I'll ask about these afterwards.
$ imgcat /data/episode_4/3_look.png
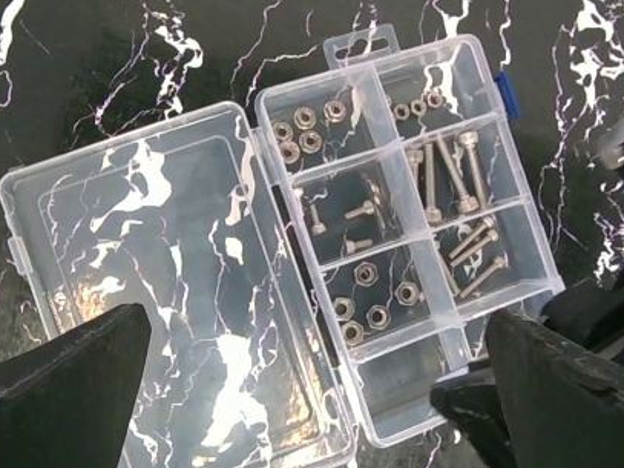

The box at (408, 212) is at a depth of 13.3 inches.
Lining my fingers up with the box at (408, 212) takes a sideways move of 1.9 inches right.
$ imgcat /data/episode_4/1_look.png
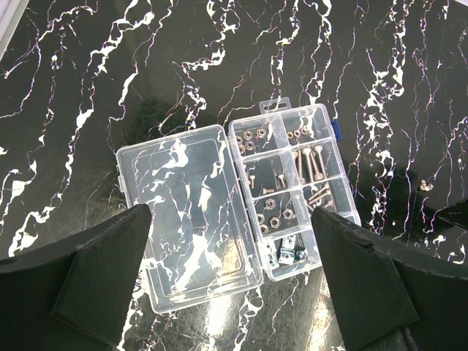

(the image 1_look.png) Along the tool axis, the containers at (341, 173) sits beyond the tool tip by 6.4 inches.
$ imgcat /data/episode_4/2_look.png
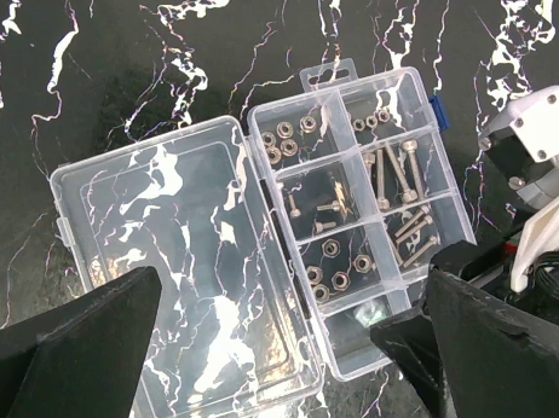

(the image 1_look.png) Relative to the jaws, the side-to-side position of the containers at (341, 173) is 5.4 inches right.
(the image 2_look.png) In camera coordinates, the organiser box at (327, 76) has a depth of 14.7 inches.
